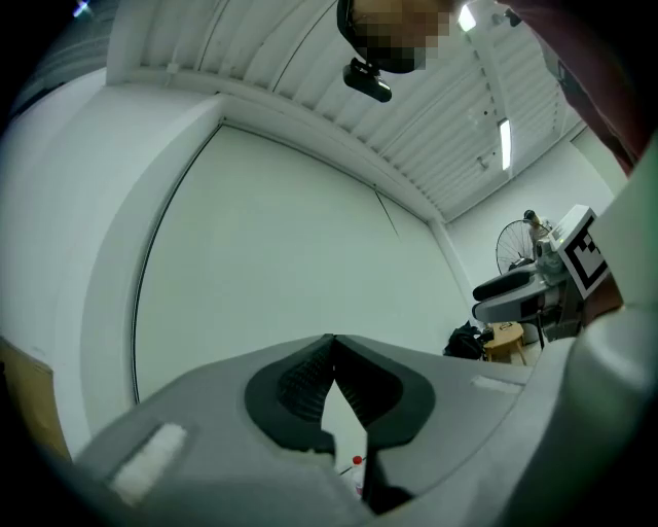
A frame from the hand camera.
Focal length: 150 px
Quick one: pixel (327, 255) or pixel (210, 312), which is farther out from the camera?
pixel (327, 255)
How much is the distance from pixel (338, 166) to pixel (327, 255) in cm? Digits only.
120.3
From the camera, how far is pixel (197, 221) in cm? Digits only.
49.5
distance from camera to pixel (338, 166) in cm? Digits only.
149.2
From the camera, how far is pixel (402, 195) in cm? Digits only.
208.5
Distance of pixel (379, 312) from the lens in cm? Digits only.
83.2
